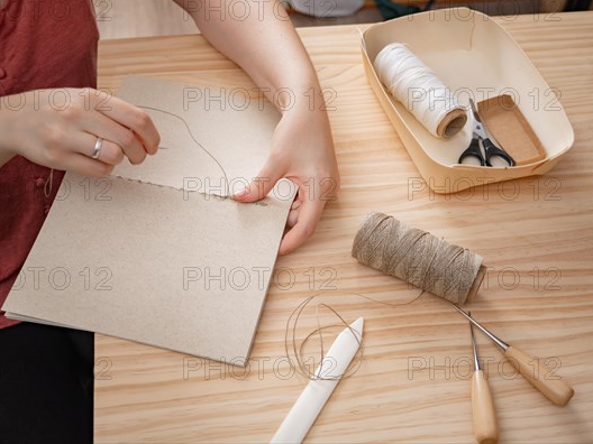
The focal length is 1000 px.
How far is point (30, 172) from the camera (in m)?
0.836
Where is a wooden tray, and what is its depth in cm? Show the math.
Location: (467, 75)
Edges: (386, 21), (548, 169)
Span in the image = sqrt((548 - 386)^2 + (169 - 21)^2) = 219 px
Actual span: about 18.8 cm
Distance from the camera = focal length * actual span / span in the image = 1000 * 18.8 / 219 = 85.8 cm
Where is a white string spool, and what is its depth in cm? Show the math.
Location: (419, 91)
Edges: (382, 49), (458, 131)
Span in the image = sqrt((458 - 382)^2 + (131 - 49)^2) = 112 px
Actual span: about 9.2 cm
Distance from the camera = focal length * actual span / span in the image = 1000 * 9.2 / 112 = 82.1 cm
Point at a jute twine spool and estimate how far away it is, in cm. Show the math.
Location: (419, 258)
Edges: (357, 232), (480, 285)
Span in the image = sqrt((480 - 357)^2 + (285 - 232)^2) = 134 px
Actual span: about 9.7 cm
Distance from the camera = focal length * actual span / span in the image = 1000 * 9.7 / 134 = 72.4 cm
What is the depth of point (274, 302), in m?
0.729
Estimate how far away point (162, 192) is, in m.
0.767
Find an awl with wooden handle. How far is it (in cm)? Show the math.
Location: (530, 369)
Edges: (453, 304), (568, 400)
Span in the image = sqrt((568 - 453)^2 + (400 - 304)^2) = 150 px
Actual span: about 10.5 cm
Distance from the camera = focal length * actual span / span in the image = 1000 * 10.5 / 150 = 70.0 cm
